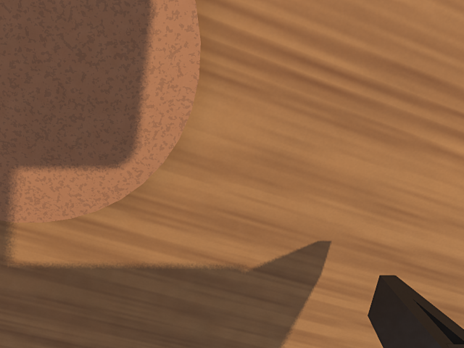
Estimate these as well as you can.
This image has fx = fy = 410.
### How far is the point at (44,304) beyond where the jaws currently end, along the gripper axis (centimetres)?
~2.6 centimetres

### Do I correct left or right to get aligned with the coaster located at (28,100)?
left

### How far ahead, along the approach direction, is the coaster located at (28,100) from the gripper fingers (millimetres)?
~15 millimetres

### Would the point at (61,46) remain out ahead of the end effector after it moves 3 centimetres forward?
no

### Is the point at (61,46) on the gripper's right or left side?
left

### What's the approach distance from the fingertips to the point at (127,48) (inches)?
~0.6 inches

